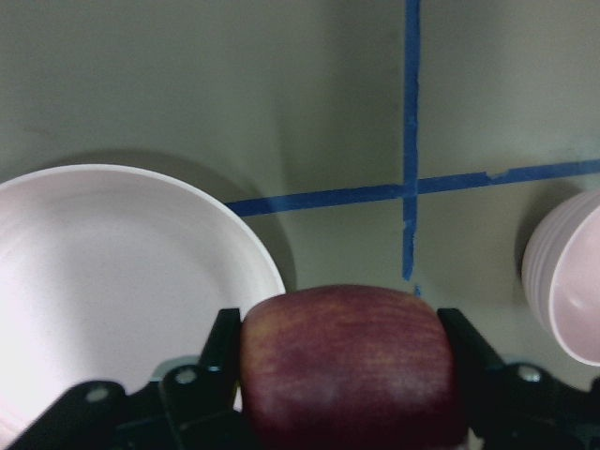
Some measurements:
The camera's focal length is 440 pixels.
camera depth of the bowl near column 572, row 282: 0.322m
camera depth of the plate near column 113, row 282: 0.247m
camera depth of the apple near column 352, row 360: 0.125m
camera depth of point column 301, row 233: 0.270m
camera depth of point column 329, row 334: 0.132m
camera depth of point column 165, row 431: 0.091m
